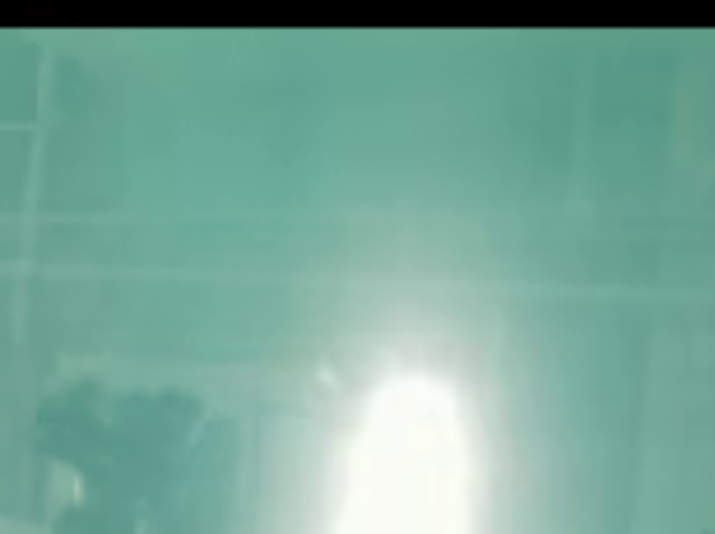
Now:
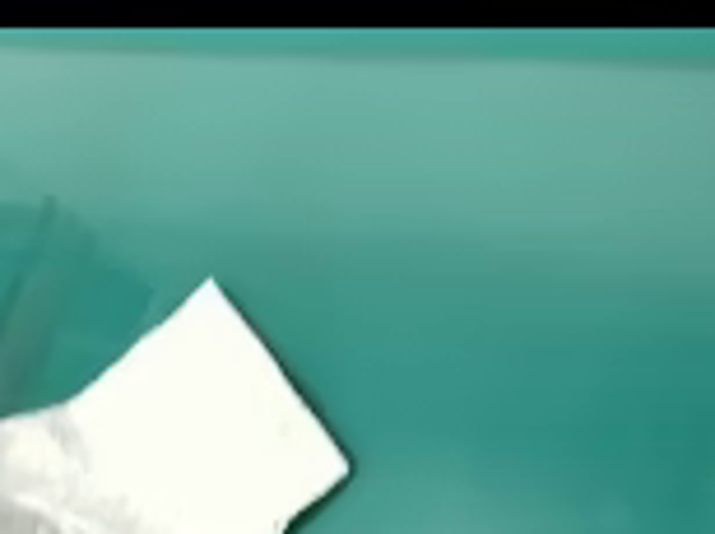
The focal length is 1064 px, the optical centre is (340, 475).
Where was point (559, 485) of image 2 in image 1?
[369, 68]
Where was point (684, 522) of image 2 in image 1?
[538, 72]
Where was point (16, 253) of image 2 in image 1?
out of view
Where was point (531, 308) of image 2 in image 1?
out of view
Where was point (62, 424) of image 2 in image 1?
out of view
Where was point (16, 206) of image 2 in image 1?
out of view
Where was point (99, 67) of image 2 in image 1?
out of view
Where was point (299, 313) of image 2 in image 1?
out of view
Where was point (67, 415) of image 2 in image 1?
out of view
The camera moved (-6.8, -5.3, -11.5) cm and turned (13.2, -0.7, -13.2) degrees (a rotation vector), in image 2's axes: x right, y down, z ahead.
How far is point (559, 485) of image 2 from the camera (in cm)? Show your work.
In image 1: (369, 68)
Lens distortion: small
With the camera's turn undone = (369, 68) rotated by (-13.2, 0.7, 13.2) degrees = (440, 346)
Parallax in y = 346 - 485 = -139 px
Pixels from centre = 346 - 475 = -129 px
Depth = (focal length · move down - pixels from centre · move ahead) / parallax = (1064 · (-5.3) - (-129) · (-11.5)) / (-139) = (-5639.2 - 1483.5) / (-139) = -7122.7 / (-139) = 51.2 cm
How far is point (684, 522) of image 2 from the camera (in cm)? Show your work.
In image 1: (538, 72)
Lens distortion: small
With the camera's turn undone = (538, 72) rotated by (-13.2, 0.7, 13.2) degrees = (596, 385)
Parallax in y = 385 - 522 = -137 px
Pixels from centre = 385 - 475 = -90 px
Depth = (focal length · move down - pixels from centre · move ahead) / parallax = (1064 · (-5.3) - (-90) · (-11.5)) / (-137) = (-5639.2 - 1035) / (-137) = -6674.2 / (-137) = 48.7 cm
